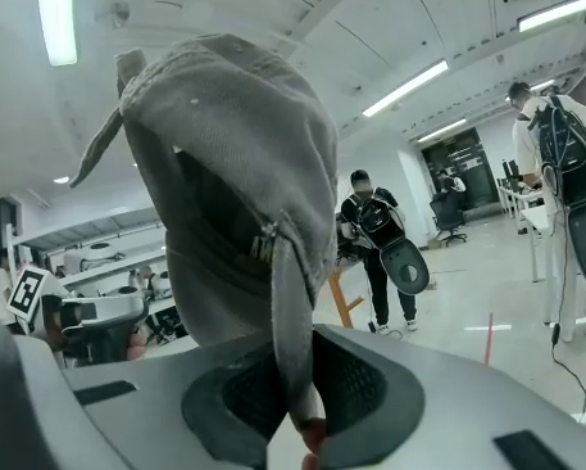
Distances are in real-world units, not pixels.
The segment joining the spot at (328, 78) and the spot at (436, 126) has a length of 3.44 metres.
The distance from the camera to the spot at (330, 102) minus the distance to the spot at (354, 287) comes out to -0.96 metres.
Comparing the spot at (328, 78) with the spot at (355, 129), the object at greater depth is the spot at (355, 129).
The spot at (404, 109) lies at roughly 2.92 metres from the camera.
